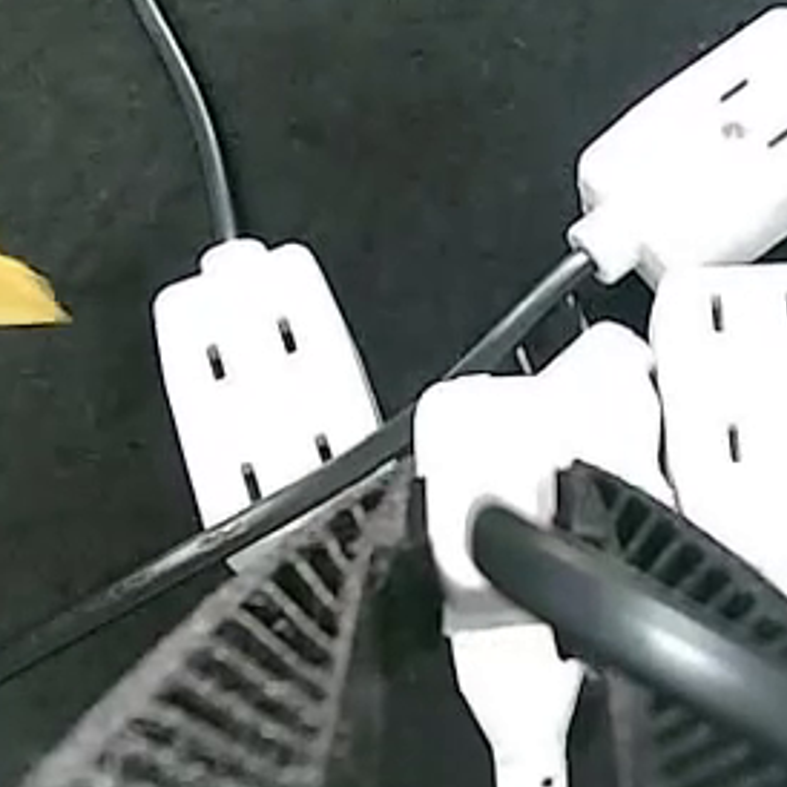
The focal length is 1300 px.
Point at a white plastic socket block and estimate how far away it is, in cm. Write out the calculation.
Pixel: (768, 130)
Edges: (668, 85), (781, 237)
Span in the image = sqrt((781 - 668)^2 + (237 - 85)^2) = 189 px
Physical span: about 3.2 cm
Depth = focal length * physical span / span in the image = 1300 * 3.2 / 189 = 22.0 cm
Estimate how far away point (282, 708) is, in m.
0.096
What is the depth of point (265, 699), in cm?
9.7
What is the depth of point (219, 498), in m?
0.195
